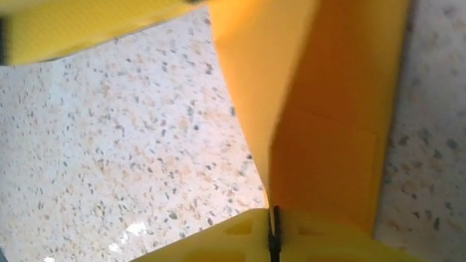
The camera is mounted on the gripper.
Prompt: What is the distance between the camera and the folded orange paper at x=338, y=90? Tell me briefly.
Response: Looks like 10.0 centimetres.

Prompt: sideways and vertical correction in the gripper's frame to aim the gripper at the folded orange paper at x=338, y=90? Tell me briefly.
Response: Shift 1.6 centimetres right and 2.7 centimetres up.

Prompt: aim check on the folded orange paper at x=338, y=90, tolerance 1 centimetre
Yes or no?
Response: no

